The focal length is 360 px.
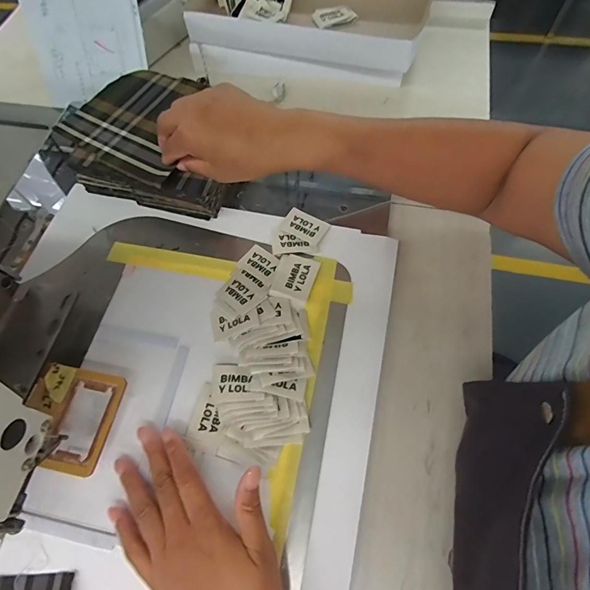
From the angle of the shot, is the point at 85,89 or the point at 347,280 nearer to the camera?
the point at 347,280

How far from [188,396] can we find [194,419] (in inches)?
0.85

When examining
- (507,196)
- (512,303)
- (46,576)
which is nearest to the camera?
(46,576)

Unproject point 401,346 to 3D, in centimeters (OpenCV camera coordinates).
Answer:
(10.5, 5.1, 35.9)

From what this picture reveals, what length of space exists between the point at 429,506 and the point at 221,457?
0.179 m

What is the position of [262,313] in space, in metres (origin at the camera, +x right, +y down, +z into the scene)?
(-0.031, 0.018, 0.349)

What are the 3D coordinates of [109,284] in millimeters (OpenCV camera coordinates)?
(-197, -11, 386)

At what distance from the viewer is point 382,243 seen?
1.275ft

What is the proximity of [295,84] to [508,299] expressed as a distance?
1.425 feet

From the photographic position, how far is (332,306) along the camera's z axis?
1.183ft

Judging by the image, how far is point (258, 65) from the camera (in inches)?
20.36

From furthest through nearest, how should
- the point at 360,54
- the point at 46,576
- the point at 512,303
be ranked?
1. the point at 512,303
2. the point at 360,54
3. the point at 46,576

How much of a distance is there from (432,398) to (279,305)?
16.7 centimetres

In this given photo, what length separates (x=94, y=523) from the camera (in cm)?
29.1

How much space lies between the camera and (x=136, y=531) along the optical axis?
0.275 metres

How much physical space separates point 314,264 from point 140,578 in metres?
0.293

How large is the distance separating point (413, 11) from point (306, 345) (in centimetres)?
50.8

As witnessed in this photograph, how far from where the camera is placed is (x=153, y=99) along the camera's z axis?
43.6cm

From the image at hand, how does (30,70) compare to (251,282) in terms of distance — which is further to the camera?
(30,70)

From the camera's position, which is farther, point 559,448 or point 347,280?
point 347,280

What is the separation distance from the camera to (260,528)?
0.255m

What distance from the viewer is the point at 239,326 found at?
0.346 metres

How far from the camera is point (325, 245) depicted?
0.387 meters
